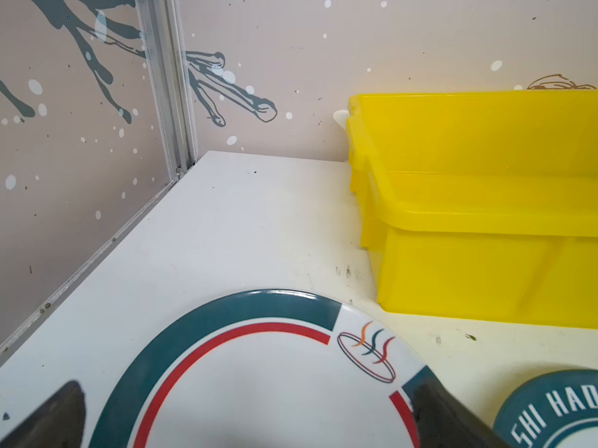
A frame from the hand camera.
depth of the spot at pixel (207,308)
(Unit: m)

Approx. 0.244 metres.

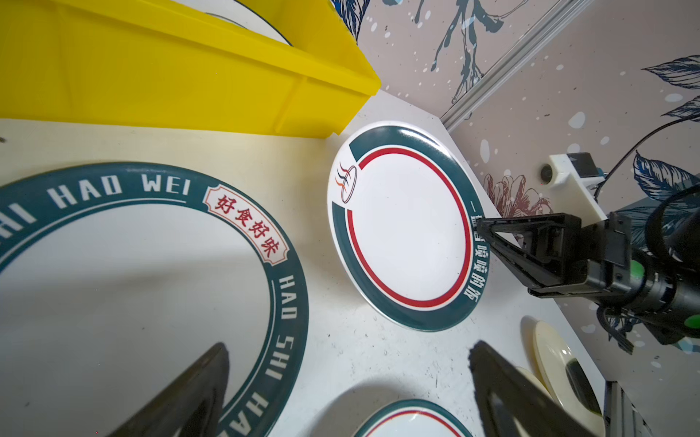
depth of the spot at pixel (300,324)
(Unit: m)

Approx. 0.178 metres.

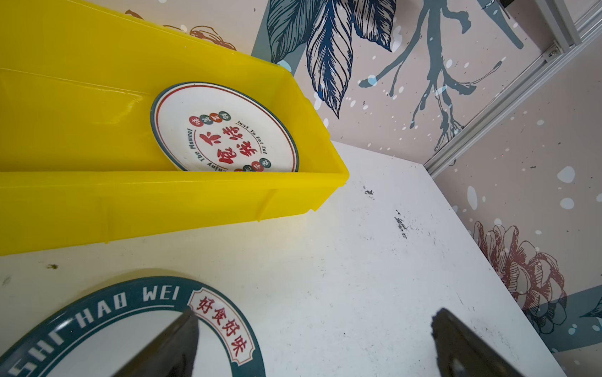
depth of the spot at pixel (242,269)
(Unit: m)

Approx. 0.281 metres.

